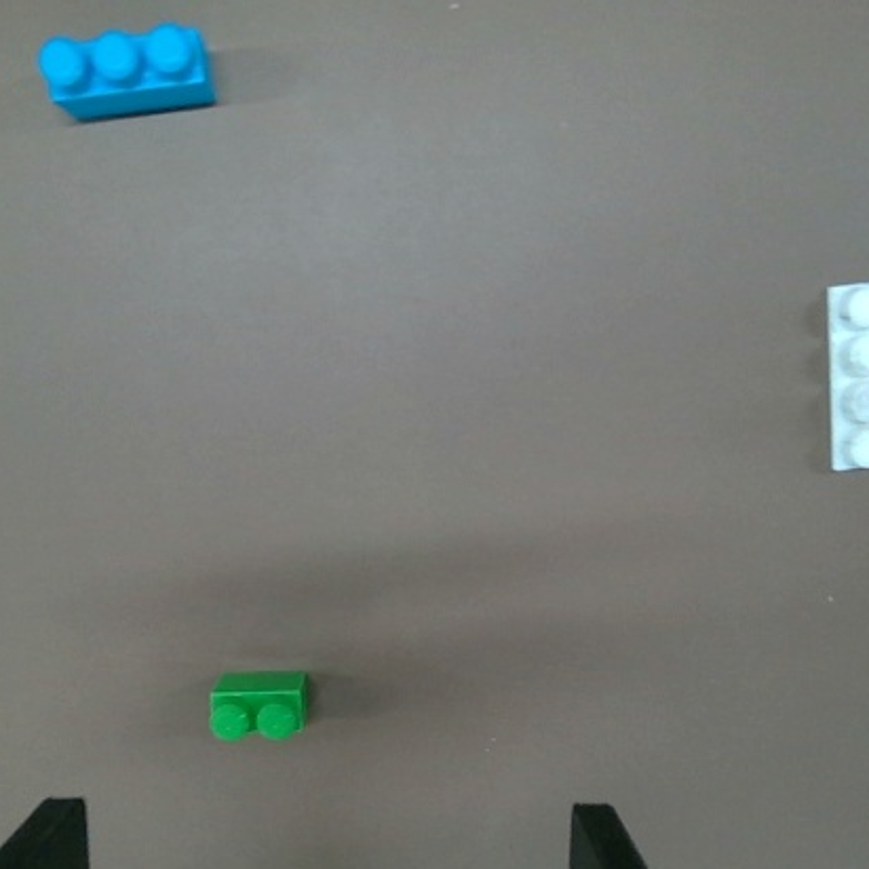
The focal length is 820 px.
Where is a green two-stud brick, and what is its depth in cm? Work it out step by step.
Position in the image: (258, 701)
Edge pixels: (211, 705), (306, 705)
Size in the image = 306 - 211 = 95 px
True size ≈ 6.4 cm
Depth = focal length * true size / size in the image = 820 * 6.4 / 95 = 55.2 cm
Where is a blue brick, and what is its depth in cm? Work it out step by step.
Position in the image: (112, 74)
Edge pixels: (47, 82), (208, 61)
Size in the image = sqrt((208 - 47)^2 + (82 - 61)^2) = 162 px
True size ≈ 9.6 cm
Depth = focal length * true size / size in the image = 820 * 9.6 / 162 = 48.6 cm
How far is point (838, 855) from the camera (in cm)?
63.0
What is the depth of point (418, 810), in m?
0.62
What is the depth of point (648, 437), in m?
0.57
